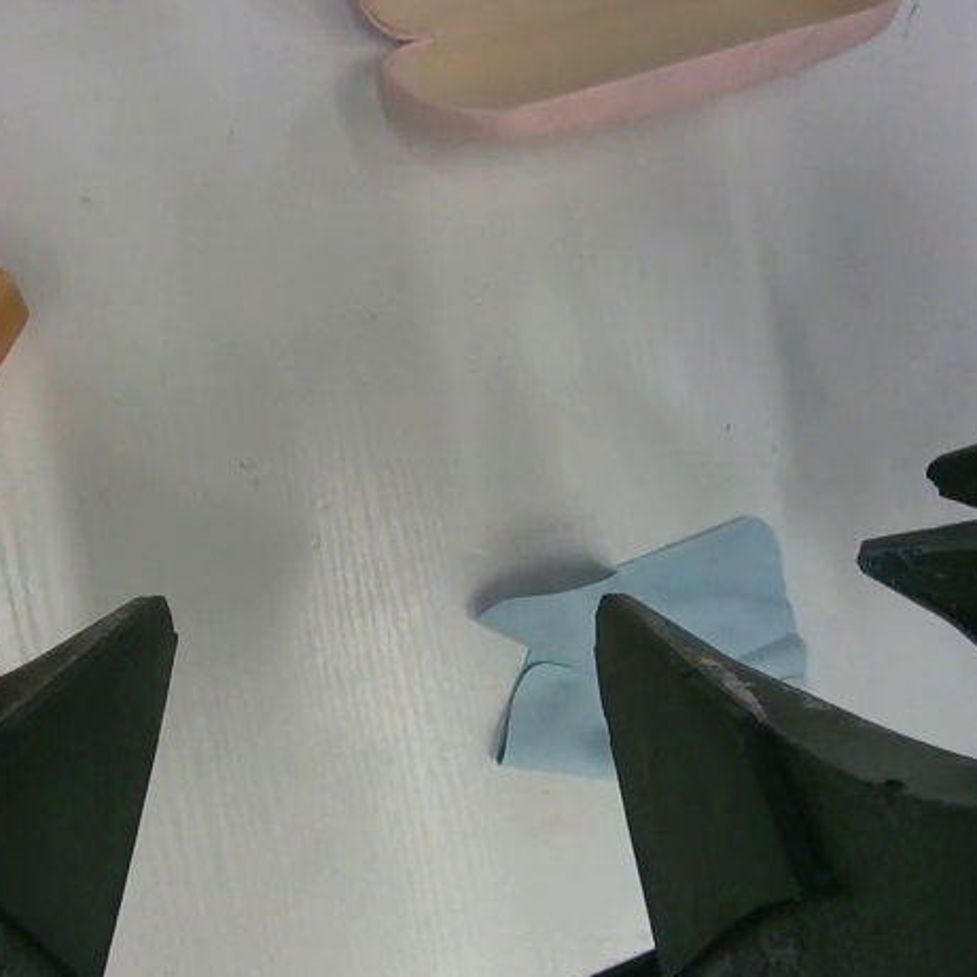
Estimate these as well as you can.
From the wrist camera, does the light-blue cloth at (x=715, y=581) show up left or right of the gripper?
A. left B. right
B
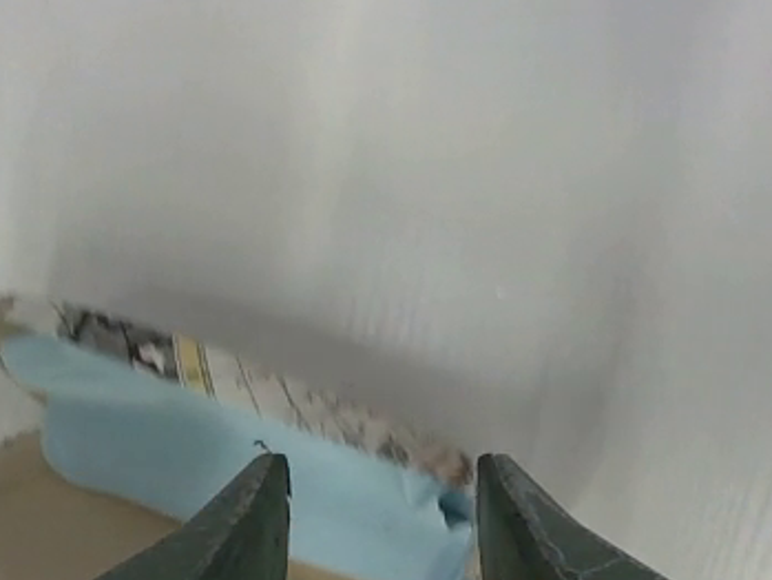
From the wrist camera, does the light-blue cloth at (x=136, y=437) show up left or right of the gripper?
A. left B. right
A
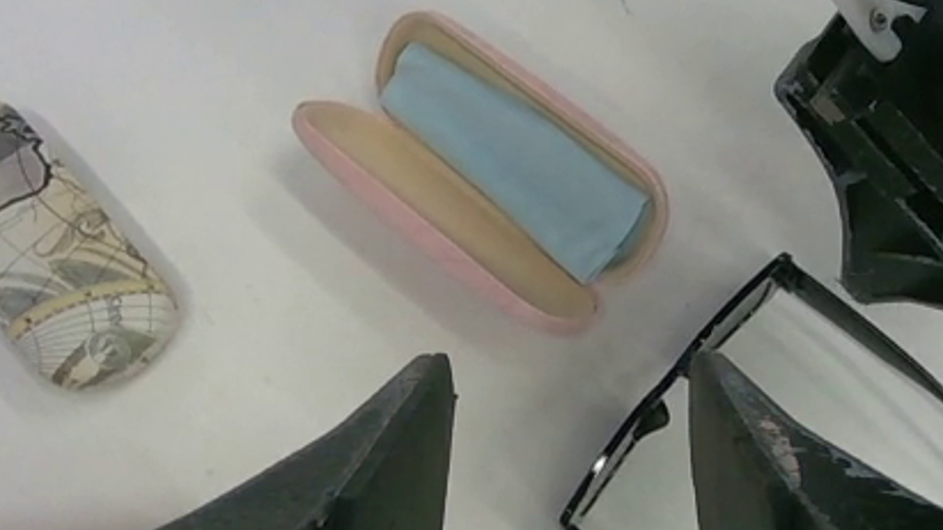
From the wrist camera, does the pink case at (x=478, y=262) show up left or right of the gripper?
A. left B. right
A
